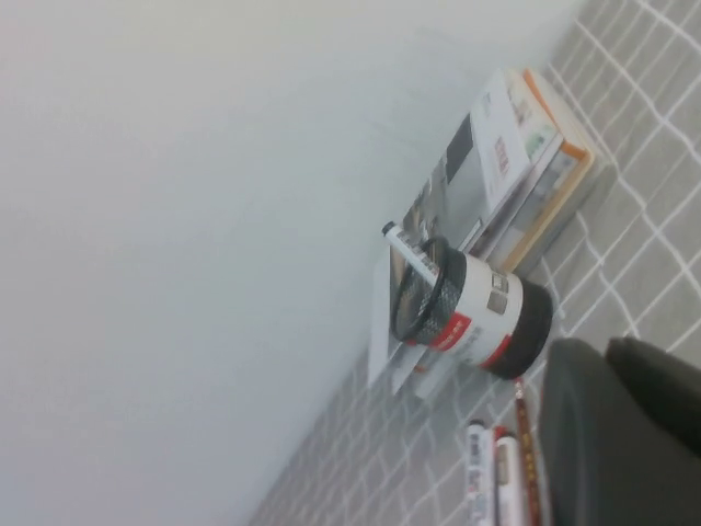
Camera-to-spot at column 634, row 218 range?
approximately 18.3 inches
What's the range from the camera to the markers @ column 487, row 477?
approximately 19.2 inches
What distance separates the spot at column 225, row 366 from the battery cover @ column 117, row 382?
can't see any battery cover
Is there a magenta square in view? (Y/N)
N
